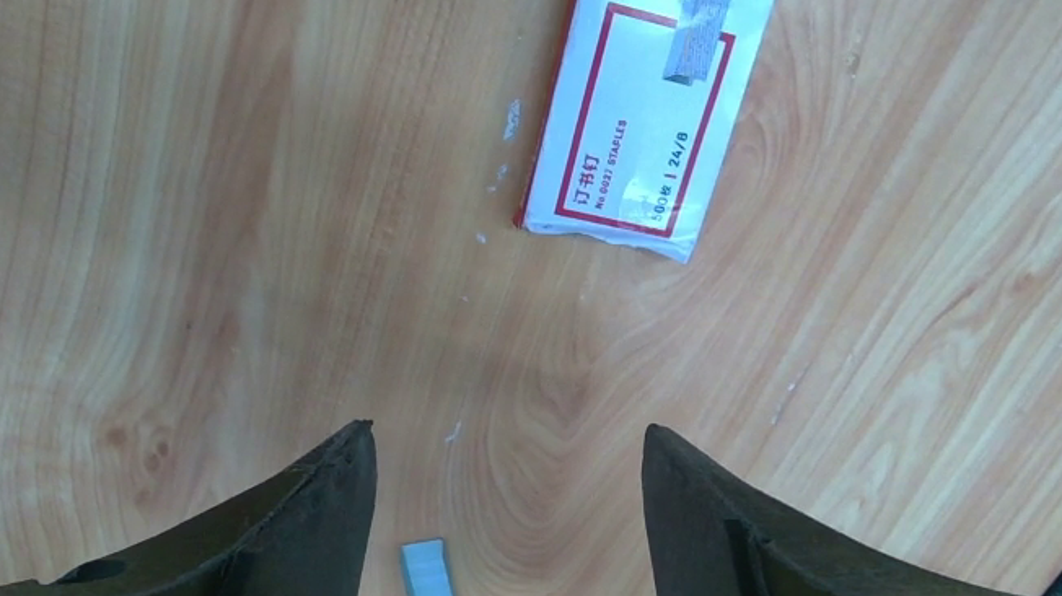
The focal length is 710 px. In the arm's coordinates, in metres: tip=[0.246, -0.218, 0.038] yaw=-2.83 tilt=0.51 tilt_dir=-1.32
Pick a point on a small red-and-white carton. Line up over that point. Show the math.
Small red-and-white carton: at (671, 13)
Going straight down, the gripper lands at: (503, 377)
Gap right in the image ~ 0.031 m
Gap up in the image ~ 0.083 m
Image right, in the arm's axes = (cos(yaw), sin(yaw)) = (cos(-2.83), sin(-2.83)) = (-0.952, -0.307)
Image up, in the arm's axes = (-sin(yaw), cos(yaw)) = (0.307, -0.952)
Move = gap right * image right + gap up * image up = 0.031 * (-0.952, -0.307) + 0.083 * (0.307, -0.952) = (-0.004, -0.089) m
Goal = tip + move = (0.246, -0.218) + (-0.004, -0.089) = (0.242, -0.307) m
Length of the move = sqrt((-0.004)**2 + (-0.089)**2) = 0.089 m
Lined up already (within 0.02 m)? 0.089 >= 0.02, so no
